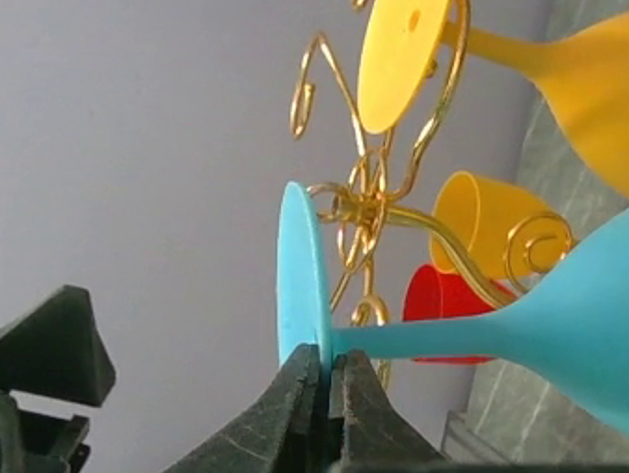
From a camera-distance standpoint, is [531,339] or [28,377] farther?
[28,377]

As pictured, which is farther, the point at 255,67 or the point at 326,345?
the point at 255,67

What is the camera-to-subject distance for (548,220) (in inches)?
13.47

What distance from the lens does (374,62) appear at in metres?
0.259

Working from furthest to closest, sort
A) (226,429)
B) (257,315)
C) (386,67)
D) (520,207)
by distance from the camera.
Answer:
(257,315), (520,207), (386,67), (226,429)

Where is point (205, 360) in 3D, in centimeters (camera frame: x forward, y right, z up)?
(78.2, -11.5, -13.2)

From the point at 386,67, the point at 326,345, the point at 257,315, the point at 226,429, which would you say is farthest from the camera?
the point at 257,315

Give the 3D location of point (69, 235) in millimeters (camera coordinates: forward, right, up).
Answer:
(739, -241, 0)

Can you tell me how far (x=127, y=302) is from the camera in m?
0.758

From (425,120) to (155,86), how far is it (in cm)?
28.9

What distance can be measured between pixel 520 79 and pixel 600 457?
43.4cm

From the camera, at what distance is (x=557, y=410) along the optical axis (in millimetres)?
672

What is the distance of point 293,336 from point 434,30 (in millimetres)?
94

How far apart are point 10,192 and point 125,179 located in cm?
10.8

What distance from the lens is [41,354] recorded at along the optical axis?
356mm

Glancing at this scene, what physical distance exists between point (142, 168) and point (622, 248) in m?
0.653

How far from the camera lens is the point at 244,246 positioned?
0.780 m

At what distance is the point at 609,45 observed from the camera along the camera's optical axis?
23.8 cm

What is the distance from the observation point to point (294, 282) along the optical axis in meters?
0.181

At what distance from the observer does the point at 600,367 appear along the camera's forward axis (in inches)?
5.57

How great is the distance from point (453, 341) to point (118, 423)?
26.74 inches

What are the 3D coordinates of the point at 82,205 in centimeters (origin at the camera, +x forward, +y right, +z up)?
(73.9, -22.8, 3.0)
